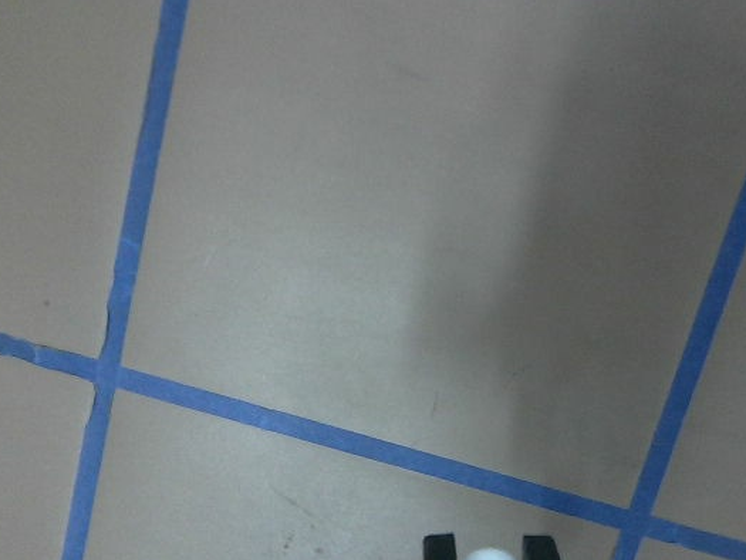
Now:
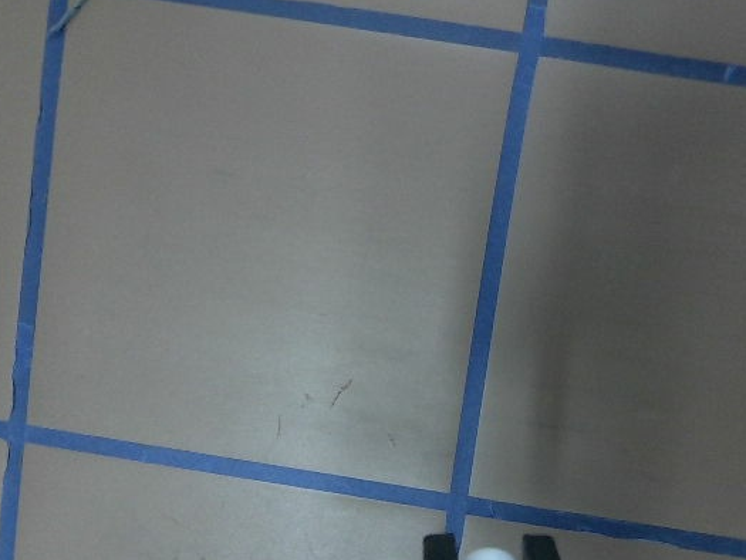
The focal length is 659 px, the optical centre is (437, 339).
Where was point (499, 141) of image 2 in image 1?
out of view
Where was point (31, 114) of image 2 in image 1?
out of view
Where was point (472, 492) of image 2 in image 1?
[656, 512]
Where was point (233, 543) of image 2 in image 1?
[359, 536]
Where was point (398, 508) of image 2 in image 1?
[563, 519]
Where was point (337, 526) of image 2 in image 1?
[486, 531]
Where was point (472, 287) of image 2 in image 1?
[703, 266]
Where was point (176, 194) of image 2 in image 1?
[345, 98]
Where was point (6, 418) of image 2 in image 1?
[95, 355]
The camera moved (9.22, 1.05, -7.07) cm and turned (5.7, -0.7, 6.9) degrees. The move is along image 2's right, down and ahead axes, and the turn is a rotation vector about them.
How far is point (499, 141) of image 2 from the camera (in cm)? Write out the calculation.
Same point in image 1: out of view, so can't triangulate
Estimated depth ~ 33.6 cm
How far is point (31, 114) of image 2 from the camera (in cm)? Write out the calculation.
Same point in image 1: out of view, so can't triangulate
Estimated depth ~ 34.1 cm
